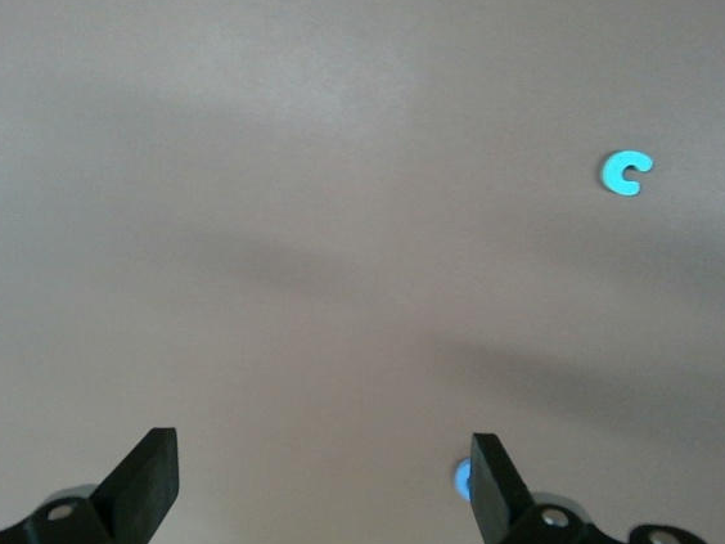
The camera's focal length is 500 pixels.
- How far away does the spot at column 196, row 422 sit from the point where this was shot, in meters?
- ~0.396 m.
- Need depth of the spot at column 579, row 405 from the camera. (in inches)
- ~12.6 in.
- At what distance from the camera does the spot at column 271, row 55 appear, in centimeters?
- ~32.2 cm.
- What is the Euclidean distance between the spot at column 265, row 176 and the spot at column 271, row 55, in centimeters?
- ~7.8 cm.
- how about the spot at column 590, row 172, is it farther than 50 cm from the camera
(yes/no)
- No.
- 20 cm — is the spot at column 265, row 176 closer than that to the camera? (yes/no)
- No.
